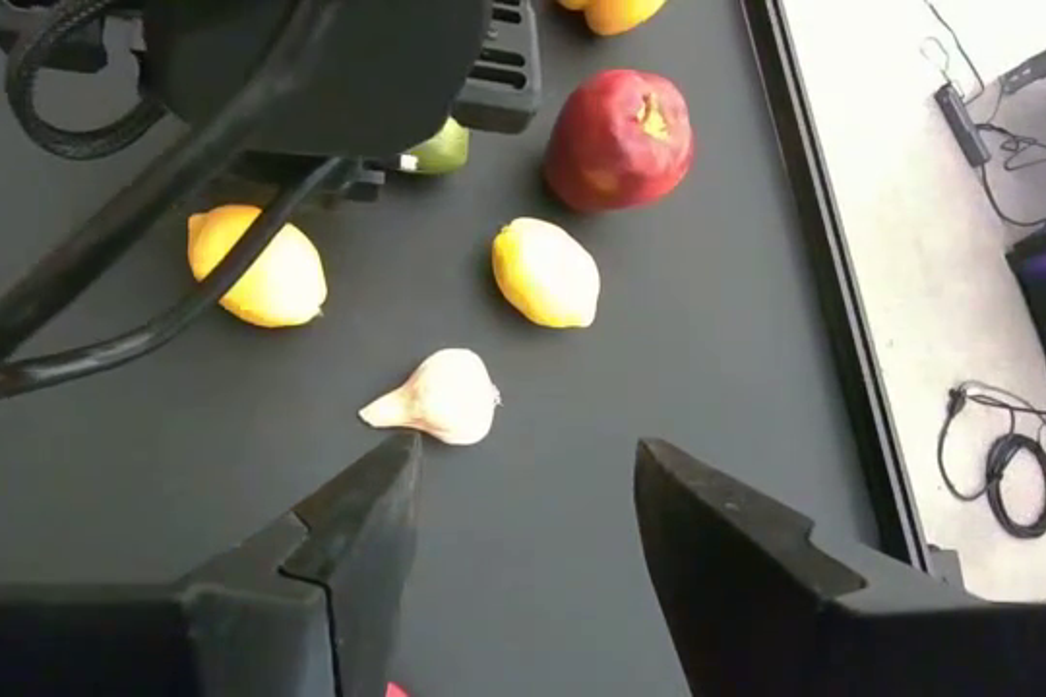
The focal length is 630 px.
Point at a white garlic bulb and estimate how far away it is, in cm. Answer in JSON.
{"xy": [432, 395], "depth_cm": 30.6}
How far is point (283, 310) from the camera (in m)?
0.29
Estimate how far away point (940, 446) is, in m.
1.72
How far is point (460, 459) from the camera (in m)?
0.34
